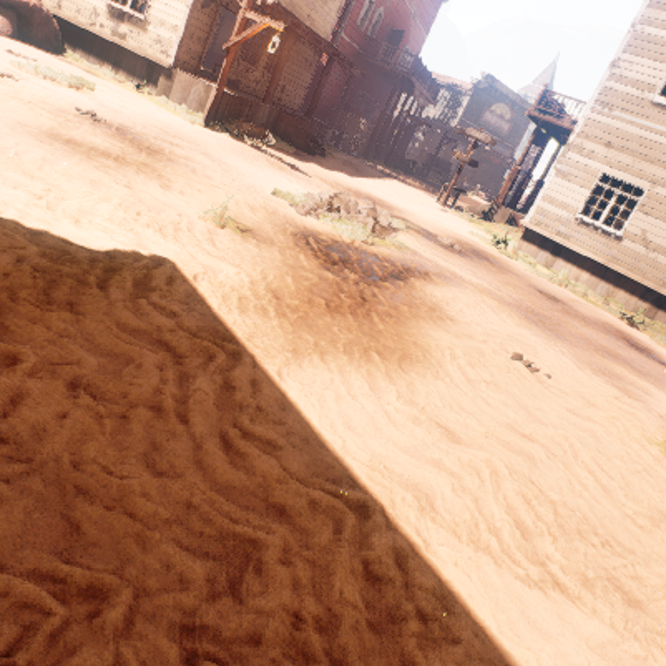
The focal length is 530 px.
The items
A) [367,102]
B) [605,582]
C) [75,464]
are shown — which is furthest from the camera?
[367,102]

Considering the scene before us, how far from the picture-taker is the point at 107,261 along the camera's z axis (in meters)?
4.20

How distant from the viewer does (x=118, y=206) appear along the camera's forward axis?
5314 millimetres

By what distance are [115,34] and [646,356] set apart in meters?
16.2

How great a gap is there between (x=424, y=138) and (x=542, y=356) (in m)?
39.8

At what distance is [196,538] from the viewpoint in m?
2.37

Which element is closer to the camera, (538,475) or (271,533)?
(271,533)

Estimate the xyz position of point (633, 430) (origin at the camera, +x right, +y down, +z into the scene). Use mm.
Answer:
(3177, 992, 5806)

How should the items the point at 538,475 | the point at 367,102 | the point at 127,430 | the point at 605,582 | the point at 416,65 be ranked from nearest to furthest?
the point at 127,430 < the point at 605,582 < the point at 538,475 < the point at 416,65 < the point at 367,102

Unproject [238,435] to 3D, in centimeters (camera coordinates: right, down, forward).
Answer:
(-52, 54, 303)

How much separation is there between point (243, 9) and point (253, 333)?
11424mm

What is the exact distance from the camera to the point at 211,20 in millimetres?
14863

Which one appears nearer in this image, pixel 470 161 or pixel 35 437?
pixel 35 437

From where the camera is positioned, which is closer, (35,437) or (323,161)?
(35,437)

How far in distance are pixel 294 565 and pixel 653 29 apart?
18.0 meters

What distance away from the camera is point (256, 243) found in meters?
6.21

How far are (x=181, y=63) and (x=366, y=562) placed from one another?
623 inches

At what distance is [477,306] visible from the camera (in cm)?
788

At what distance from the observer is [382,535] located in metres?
2.81

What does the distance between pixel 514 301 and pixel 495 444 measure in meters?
6.19

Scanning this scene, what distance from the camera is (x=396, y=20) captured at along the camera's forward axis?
2910 centimetres

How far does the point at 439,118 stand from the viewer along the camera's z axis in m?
41.7

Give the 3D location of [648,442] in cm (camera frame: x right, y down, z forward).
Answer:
(328, 110, 573)
